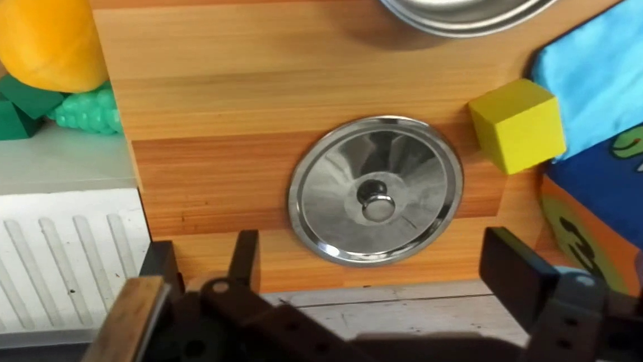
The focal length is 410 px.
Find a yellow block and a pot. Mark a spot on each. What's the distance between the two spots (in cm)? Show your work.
Yellow block: pixel (518, 126), depth ≈ 18.0 cm
Pot: pixel (468, 20), depth ≈ 17.0 cm
Difference in the image plane ≈ 4.9 cm
Depth difference = 18.0 - 17.0 = 1.0 cm
Total distance = √(difference in the image plane² + depth difference²) = √(4.9² + 1.0²) = 5.0 cm
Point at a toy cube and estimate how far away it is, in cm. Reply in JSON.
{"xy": [616, 190], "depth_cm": 17.9}
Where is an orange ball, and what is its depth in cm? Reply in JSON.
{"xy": [47, 45], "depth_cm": 20.4}
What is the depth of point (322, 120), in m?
0.200
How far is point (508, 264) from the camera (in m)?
0.143
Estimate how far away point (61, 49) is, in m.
0.207
